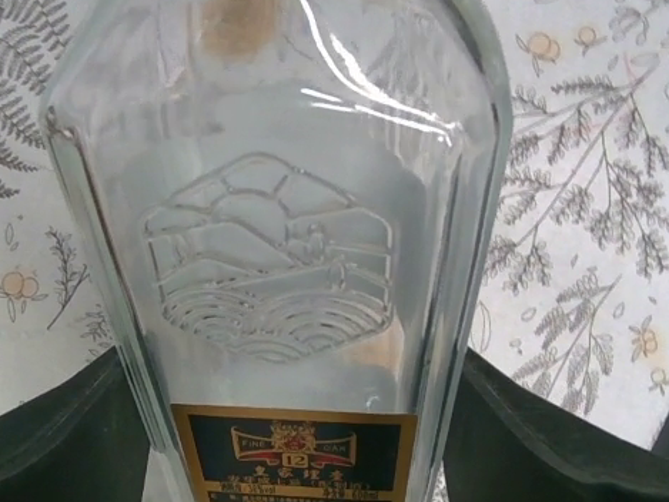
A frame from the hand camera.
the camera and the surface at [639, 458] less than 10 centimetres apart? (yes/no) yes
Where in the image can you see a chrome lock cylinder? not in frame
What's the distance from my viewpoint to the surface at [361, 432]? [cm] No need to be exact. 11 centimetres
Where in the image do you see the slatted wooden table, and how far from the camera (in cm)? no slatted wooden table in this image
